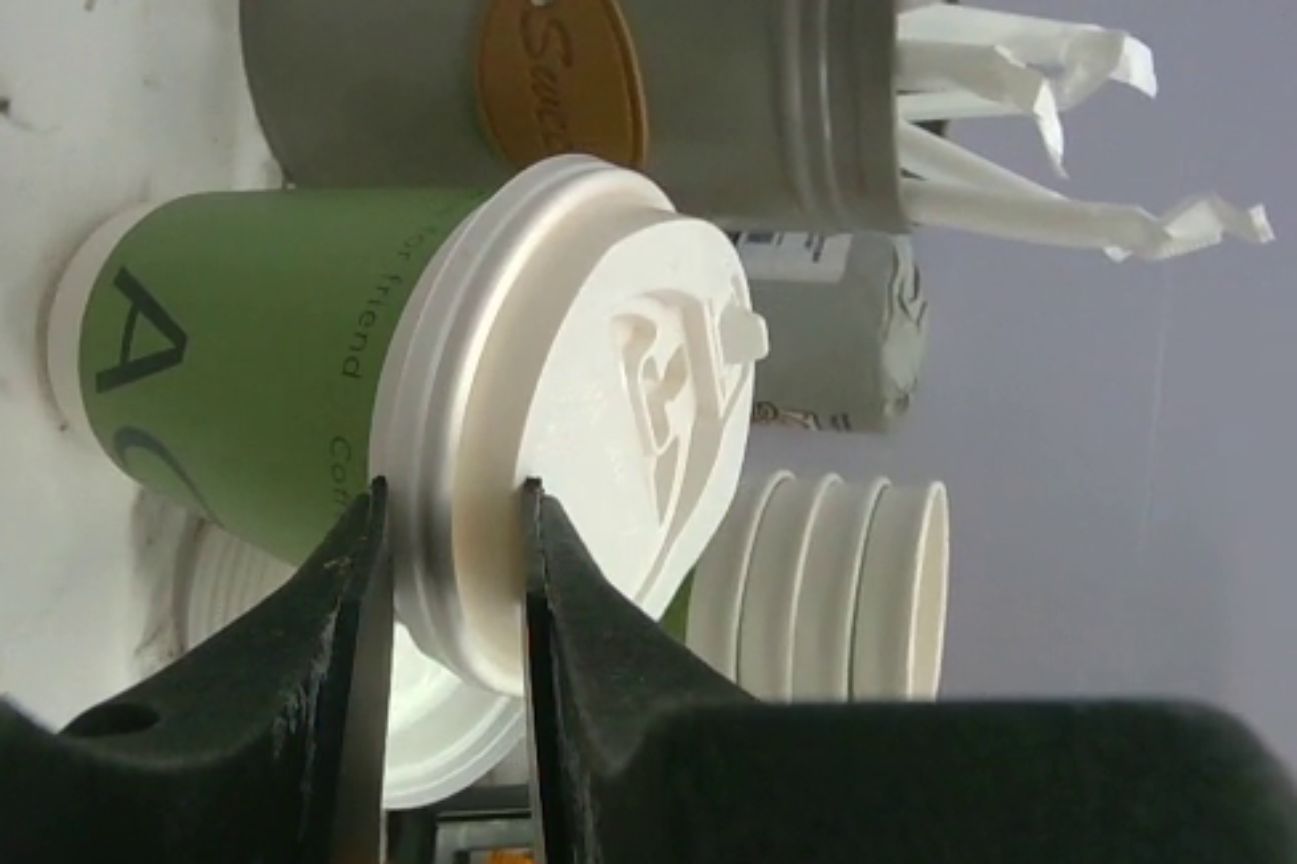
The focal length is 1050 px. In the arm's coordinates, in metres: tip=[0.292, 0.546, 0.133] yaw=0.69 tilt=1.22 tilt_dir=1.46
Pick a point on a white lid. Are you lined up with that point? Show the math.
White lid: pixel (580, 338)
Spot straight below the gripper: (459, 515)
Offset right in the picture ≈ 0.013 m
Offset up in the picture ≈ 0.025 m
Picture right, in the arm's axes = (cos(yaw), sin(yaw)) = (cos(0.69), sin(0.69)) = (0.771, 0.637)
Picture up, in the arm's axes = (-sin(yaw), cos(yaw)) = (-0.637, 0.771)
Move = offset right × picture right + offset up × picture up = 0.013 × (0.771, 0.637) + 0.025 × (-0.637, 0.771) = (-0.006, 0.028) m
New position = tip + move = (0.292, 0.546) + (-0.006, 0.028) = (0.286, 0.574) m
Length of the move = √((-0.006)² + 0.028²) = 0.029 m
Lined up (within 0.02 m)? 0.029 ≥ 0.02, so no
